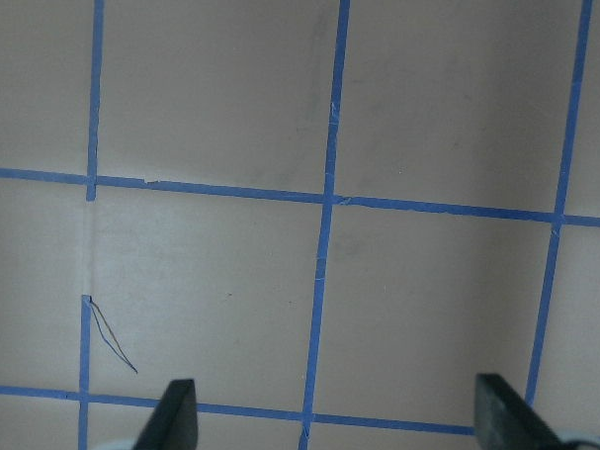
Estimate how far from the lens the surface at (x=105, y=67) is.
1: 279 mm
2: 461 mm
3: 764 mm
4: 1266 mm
2
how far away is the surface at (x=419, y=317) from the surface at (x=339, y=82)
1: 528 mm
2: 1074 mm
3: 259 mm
3
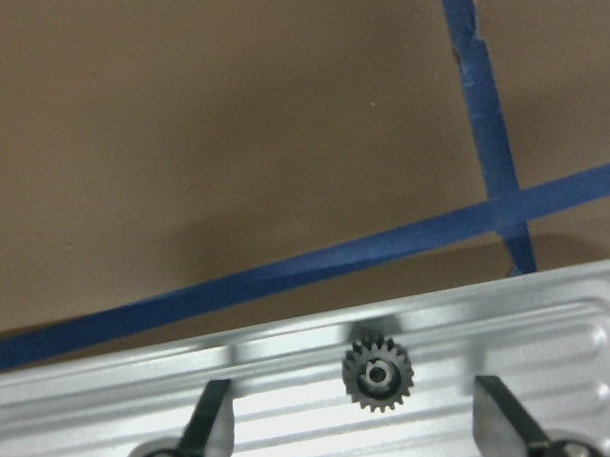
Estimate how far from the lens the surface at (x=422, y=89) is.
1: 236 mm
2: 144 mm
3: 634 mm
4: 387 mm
2
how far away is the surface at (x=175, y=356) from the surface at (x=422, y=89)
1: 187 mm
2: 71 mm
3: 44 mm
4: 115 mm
4
